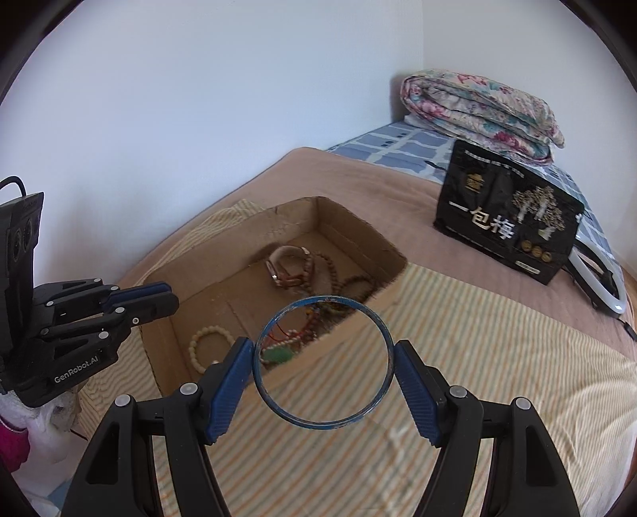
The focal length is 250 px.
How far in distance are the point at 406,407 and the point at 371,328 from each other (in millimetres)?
92

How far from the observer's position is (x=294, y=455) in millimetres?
171

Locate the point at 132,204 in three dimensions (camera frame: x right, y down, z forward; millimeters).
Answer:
(-318, -122, 312)

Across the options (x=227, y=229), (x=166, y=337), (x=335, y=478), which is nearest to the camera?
(x=335, y=478)

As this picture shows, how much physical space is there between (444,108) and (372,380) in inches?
41.59

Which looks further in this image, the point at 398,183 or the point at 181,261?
the point at 398,183

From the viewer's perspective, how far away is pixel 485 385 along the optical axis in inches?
7.59

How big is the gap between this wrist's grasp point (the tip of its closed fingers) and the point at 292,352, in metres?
0.109

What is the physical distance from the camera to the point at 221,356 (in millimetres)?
229

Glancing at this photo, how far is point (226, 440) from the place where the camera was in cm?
17.9

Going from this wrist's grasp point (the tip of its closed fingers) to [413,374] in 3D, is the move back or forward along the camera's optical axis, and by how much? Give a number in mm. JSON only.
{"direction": "back", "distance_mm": 43}

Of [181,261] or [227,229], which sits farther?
[227,229]

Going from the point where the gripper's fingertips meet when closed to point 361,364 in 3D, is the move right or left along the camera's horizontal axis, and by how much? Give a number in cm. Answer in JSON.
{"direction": "right", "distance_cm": 3.9}

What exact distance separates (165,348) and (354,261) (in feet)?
0.804

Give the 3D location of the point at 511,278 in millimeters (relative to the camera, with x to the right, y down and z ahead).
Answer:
(285, 3, 285)

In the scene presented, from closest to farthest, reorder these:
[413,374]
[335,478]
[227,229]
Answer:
[413,374]
[335,478]
[227,229]

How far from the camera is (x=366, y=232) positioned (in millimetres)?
270

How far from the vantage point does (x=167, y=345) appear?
0.217 metres

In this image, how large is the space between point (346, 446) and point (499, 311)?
9.49 inches

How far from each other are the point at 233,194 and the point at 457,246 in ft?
1.389

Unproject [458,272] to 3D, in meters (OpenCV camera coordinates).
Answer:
(0.188, -0.005, 0.299)

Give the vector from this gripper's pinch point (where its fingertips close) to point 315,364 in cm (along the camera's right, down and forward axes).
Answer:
(-0.6, 5.0, 10.0)

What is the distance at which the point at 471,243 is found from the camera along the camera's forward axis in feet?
1.075

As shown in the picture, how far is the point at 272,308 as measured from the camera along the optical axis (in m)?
0.269

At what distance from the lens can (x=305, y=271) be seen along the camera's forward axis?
0.269 metres

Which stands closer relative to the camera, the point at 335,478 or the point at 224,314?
the point at 335,478

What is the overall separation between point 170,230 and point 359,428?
44.5 centimetres
